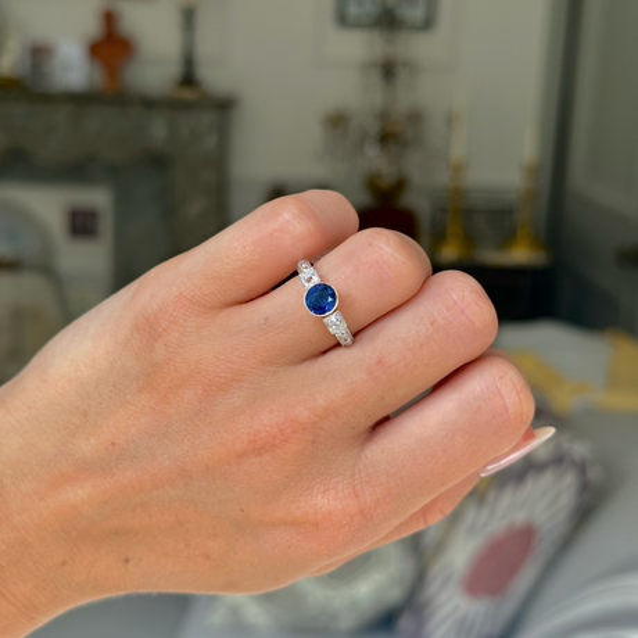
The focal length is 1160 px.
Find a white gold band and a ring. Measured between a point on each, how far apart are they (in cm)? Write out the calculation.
White gold band: at (332, 316), depth ≈ 22.8 cm
Ring: at (323, 303), depth ≈ 22.6 cm
Offset across the image ≈ 0.3 cm
Depth offset = 22.8 - 22.6 = 0.2 cm
Total distance = sqrt(offset across the image^2 + depth offset^2) = sqrt(0.3^2 + 0.2^2) = 0.4 cm
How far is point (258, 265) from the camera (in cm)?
23.4
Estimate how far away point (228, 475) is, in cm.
24.5
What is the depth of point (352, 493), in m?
0.244
